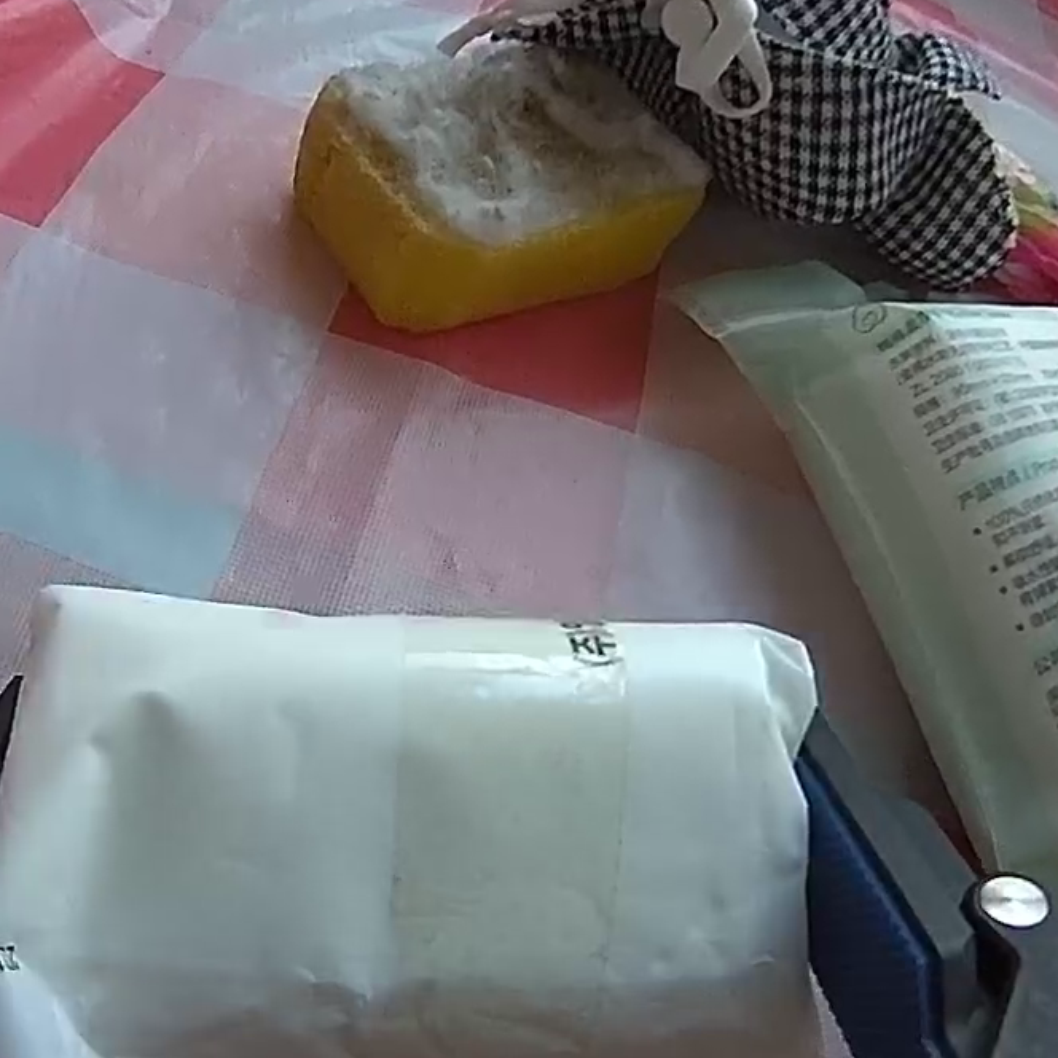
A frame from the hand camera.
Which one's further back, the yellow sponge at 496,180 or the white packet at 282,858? yellow sponge
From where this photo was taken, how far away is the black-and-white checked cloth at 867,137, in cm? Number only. 15.6
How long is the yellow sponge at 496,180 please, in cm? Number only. 6.8
